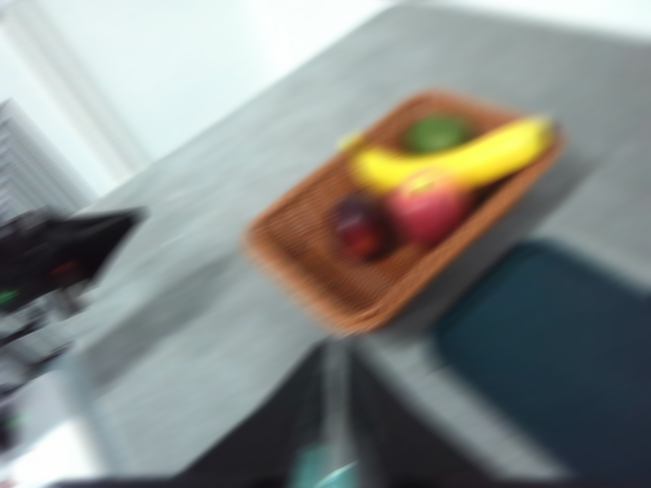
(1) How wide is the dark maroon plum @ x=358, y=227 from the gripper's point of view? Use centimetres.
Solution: 5.3
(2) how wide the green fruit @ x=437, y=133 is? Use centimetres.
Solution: 6.6
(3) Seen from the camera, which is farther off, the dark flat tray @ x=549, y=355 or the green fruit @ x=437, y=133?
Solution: green fruit
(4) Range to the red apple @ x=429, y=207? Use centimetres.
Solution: 41.3
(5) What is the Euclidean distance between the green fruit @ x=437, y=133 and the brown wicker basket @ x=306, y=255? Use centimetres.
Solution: 19.3
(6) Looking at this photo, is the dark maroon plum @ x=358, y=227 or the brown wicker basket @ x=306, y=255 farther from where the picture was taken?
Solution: brown wicker basket
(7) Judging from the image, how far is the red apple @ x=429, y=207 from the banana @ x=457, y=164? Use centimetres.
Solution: 6.7
